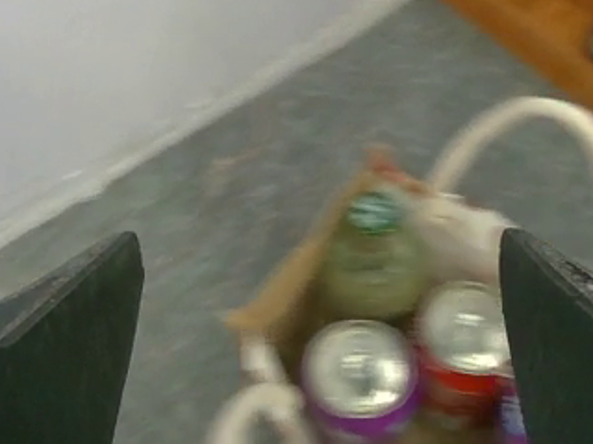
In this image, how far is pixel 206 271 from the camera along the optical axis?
56.5 centimetres

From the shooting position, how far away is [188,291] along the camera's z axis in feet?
1.834

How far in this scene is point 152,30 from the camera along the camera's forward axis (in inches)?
21.01

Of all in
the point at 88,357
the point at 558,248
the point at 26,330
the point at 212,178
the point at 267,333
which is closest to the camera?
the point at 26,330

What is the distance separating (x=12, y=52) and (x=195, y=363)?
0.249 metres

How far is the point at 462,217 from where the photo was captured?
0.405m

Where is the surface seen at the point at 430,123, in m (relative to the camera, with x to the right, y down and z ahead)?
(0.115, -0.085, 0.610)

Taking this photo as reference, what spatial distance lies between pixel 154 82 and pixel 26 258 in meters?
0.172

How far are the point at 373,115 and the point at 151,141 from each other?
0.191 meters

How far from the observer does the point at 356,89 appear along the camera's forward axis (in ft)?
2.081

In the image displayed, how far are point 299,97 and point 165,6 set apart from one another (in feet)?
0.515

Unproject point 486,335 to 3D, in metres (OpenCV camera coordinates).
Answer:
(0.105, 0.062, 0.403)

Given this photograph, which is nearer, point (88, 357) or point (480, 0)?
point (88, 357)

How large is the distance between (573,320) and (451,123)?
52.4 centimetres

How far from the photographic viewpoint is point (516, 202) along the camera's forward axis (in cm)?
56.7

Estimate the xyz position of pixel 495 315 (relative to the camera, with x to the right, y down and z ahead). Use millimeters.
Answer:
(112, 52, 409)

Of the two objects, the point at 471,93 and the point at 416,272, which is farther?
the point at 471,93

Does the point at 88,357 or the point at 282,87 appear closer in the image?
the point at 88,357

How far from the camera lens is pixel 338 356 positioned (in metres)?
0.407

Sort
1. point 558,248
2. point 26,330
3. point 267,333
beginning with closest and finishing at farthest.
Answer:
point 26,330, point 267,333, point 558,248

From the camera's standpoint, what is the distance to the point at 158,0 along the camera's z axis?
518 mm

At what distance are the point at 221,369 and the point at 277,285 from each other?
0.519ft

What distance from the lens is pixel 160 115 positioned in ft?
1.982
